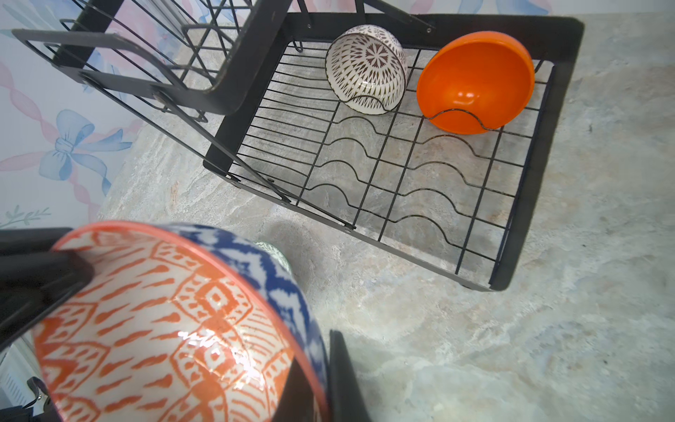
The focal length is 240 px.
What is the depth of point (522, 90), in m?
0.249
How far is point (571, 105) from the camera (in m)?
0.296
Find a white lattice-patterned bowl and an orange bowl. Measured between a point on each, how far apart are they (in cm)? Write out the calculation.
White lattice-patterned bowl: at (367, 69), depth ≈ 33.9 cm
Orange bowl: at (475, 82), depth ≈ 27.5 cm
Gap in the image plane ≈ 12.5 cm
Depth gap = 33.9 - 27.5 = 6.4 cm
Distance = √(gap in the image plane² + depth gap²) = √(12.5² + 6.4²) = 14.0 cm
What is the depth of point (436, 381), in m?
0.267
